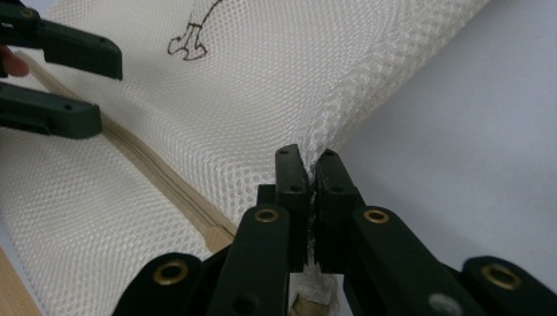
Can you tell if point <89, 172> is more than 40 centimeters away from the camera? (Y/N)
N
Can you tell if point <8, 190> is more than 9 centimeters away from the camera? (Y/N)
Y
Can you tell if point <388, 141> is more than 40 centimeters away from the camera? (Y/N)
N
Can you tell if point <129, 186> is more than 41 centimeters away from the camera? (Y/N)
N
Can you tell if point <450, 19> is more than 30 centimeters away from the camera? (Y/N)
N
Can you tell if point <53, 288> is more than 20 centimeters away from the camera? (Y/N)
N
